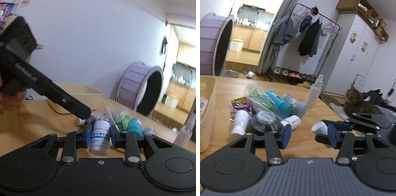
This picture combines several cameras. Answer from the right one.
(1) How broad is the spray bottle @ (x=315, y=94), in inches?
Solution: Just about 1.5 in.
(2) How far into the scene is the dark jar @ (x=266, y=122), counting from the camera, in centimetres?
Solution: 20.0 cm, roughly.
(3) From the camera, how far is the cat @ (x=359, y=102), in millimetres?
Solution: 690 mm, roughly.
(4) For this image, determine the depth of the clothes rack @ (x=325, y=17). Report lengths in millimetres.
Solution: 1730 mm.
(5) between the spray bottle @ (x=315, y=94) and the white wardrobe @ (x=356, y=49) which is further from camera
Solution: The white wardrobe.
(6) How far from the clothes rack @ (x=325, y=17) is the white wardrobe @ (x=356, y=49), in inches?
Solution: About 36.1 in, straight-line.
